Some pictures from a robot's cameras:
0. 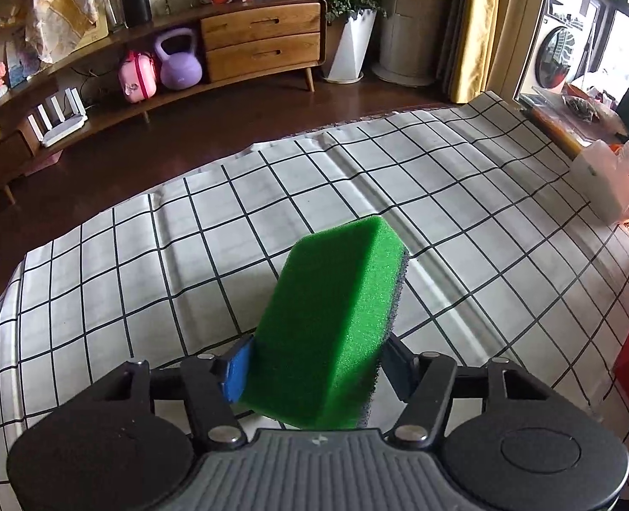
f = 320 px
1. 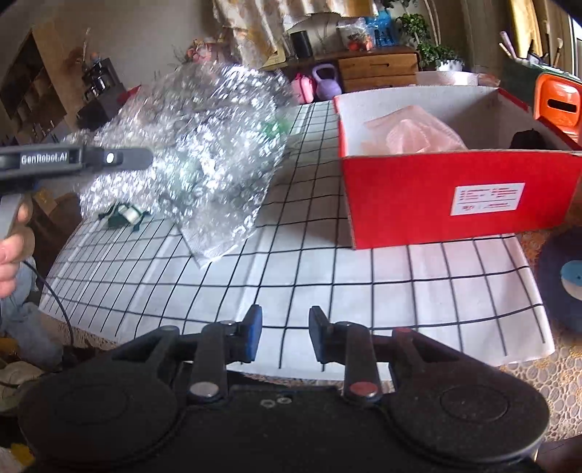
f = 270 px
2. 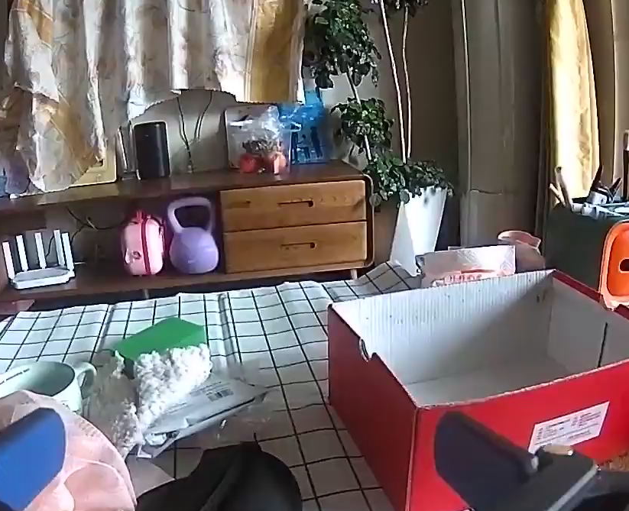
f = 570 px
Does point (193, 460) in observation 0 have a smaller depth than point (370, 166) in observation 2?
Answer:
Yes.
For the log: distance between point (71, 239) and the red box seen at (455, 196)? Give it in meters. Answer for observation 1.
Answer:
0.785 m.
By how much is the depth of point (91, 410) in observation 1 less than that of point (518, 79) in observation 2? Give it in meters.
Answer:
1.717 m.
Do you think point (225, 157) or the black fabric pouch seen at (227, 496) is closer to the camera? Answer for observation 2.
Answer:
The black fabric pouch seen at (227, 496).
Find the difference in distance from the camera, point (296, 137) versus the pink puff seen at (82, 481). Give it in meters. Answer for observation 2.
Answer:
1.745 m.
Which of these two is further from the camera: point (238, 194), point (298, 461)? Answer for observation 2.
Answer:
Point (238, 194).
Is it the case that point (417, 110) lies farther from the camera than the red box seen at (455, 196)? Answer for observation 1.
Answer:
Yes.
